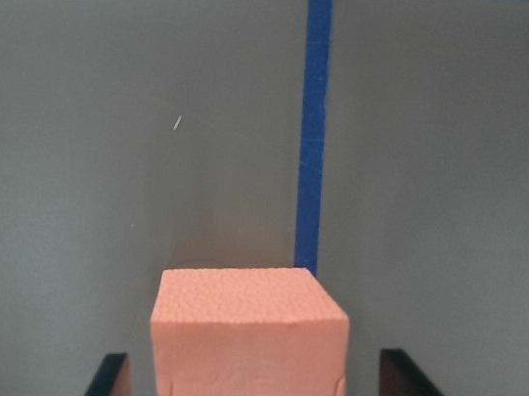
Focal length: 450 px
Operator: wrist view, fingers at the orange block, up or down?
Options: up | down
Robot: up
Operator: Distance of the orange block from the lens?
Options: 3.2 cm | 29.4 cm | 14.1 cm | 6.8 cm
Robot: 14.1 cm
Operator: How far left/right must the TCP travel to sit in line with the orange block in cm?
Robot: Left: 0.2 cm
